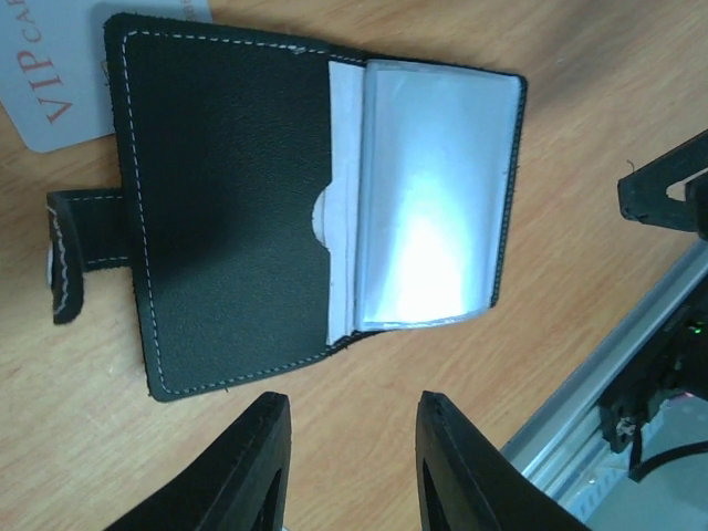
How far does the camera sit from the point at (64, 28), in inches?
4.0 in
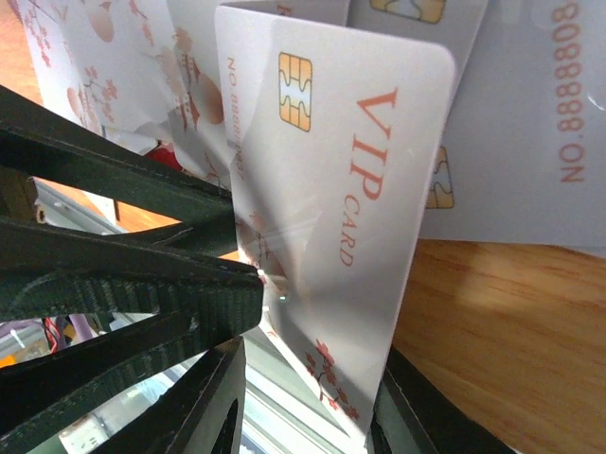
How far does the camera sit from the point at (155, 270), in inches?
2.7 in
